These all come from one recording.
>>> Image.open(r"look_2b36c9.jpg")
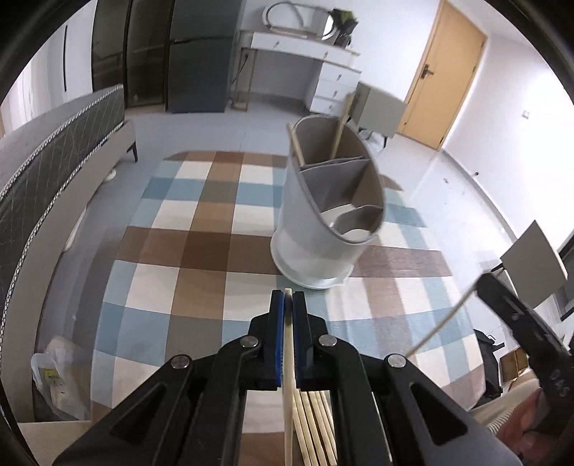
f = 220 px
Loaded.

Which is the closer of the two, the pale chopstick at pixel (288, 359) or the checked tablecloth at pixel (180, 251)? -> the pale chopstick
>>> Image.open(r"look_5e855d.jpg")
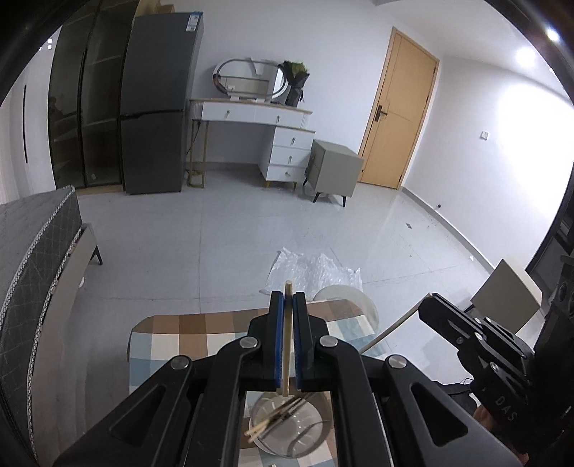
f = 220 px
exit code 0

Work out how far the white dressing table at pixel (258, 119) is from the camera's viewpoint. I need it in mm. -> 1422 millimeters
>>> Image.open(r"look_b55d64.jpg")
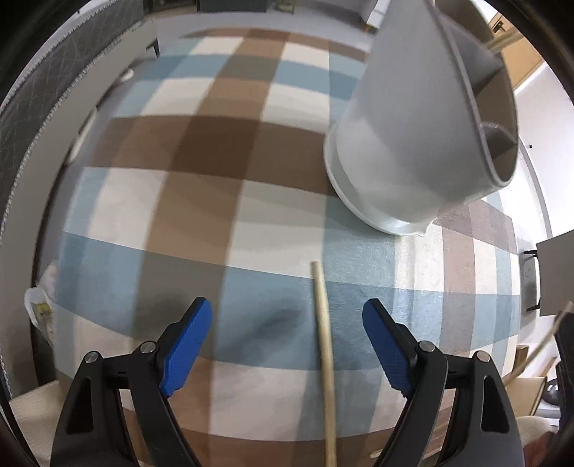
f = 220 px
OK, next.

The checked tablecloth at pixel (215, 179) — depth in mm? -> 152 millimeters
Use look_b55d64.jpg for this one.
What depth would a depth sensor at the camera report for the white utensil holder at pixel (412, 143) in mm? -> 79 millimeters
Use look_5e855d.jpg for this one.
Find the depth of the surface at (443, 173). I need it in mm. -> 2189 millimeters
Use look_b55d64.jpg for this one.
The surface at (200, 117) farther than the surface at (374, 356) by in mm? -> 23 millimeters
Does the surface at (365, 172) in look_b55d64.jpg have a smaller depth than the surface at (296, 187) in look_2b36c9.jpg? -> yes
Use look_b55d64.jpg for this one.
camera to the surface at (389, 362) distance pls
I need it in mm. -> 76 millimeters
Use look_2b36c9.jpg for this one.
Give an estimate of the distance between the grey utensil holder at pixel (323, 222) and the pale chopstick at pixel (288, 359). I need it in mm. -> 114 millimeters
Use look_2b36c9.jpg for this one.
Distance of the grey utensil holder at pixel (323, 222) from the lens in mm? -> 185 millimeters
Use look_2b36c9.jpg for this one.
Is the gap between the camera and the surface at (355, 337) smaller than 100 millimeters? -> no
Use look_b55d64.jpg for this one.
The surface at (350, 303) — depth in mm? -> 147 millimeters
